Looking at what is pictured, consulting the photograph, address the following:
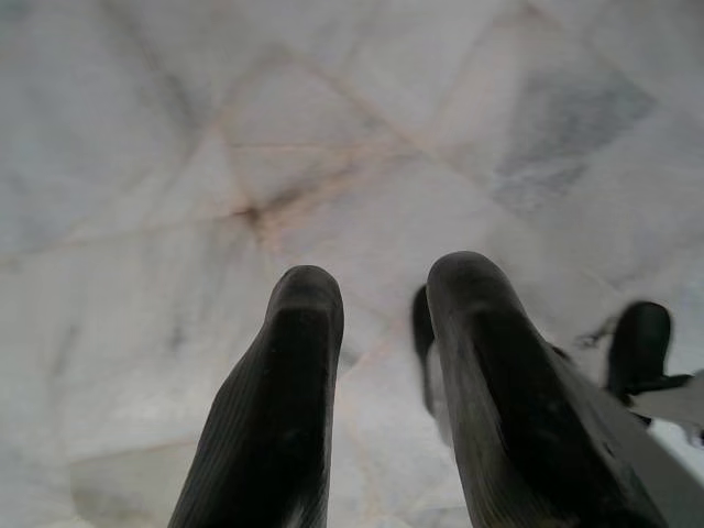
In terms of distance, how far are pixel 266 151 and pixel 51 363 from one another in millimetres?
453

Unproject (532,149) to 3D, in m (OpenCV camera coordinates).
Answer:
(0.249, -0.162, 0.635)

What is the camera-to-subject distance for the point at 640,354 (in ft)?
2.05

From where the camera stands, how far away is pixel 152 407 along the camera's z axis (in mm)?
663

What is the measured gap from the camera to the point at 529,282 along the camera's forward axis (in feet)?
2.10

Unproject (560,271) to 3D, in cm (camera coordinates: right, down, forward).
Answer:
(29.0, 1.2, 64.0)

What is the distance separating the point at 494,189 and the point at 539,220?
0.256 feet

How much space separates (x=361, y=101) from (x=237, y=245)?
0.27m

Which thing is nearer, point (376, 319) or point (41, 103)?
point (376, 319)

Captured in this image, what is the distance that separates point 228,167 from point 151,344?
0.28m

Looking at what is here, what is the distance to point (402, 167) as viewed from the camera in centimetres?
63.9

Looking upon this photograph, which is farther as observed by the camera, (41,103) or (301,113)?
(41,103)

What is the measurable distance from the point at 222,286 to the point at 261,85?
0.30 metres

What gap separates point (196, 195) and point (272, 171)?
0.383 ft

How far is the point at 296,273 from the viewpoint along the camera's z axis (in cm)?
11.8

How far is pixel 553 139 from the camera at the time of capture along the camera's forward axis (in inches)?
24.96

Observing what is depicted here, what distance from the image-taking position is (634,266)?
0.64 meters

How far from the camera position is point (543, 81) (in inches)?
24.89

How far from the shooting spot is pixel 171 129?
0.65 meters

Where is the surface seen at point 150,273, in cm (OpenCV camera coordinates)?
(-30.6, 1.6, 65.5)
